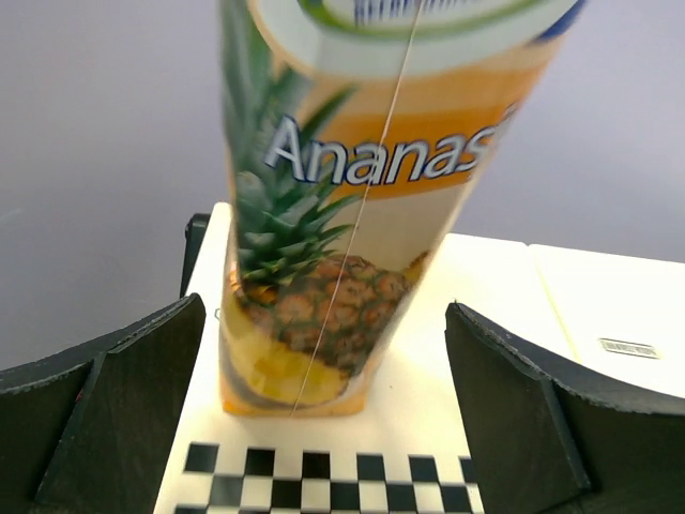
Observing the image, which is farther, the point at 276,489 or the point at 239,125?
the point at 276,489

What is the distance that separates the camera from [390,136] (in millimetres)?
79

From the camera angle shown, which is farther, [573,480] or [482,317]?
[482,317]

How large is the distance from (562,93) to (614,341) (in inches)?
7.64

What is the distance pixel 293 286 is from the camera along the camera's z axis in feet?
0.368

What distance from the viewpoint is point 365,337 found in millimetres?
134

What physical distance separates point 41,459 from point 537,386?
0.089m

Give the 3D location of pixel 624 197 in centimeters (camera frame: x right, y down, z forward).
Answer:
(24.8, -5.4, 36.3)

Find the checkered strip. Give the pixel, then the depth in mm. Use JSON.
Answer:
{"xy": [322, 471], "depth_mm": 179}

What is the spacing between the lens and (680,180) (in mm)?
342

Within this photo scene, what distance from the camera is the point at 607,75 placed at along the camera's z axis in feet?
1.022

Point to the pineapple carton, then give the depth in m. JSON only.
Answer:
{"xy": [333, 214], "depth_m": 0.094}

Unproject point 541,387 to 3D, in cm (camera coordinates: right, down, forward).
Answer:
(3.8, 2.4, 7.9)

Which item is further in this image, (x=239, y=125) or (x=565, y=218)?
(x=565, y=218)

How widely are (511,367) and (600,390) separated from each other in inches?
0.82

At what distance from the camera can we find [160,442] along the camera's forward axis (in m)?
0.114

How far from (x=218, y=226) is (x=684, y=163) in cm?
36.7

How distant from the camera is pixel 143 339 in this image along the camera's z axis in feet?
0.342

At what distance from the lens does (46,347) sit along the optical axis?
29.3 cm
